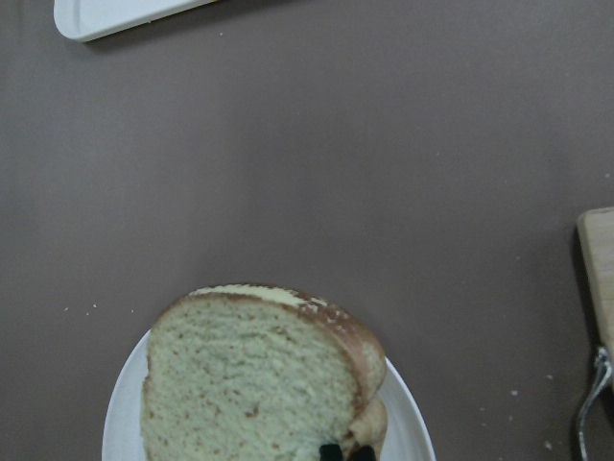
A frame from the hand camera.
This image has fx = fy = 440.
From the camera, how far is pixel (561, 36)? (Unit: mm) roughly 239 mm
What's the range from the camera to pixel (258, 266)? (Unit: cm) roughly 28.3 cm
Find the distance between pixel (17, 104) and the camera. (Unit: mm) roughly 388 mm
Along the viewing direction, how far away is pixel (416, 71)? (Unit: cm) roughly 26.4 cm
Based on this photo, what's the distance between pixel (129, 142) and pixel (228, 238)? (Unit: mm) roughly 117 mm
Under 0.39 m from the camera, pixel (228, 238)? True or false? true
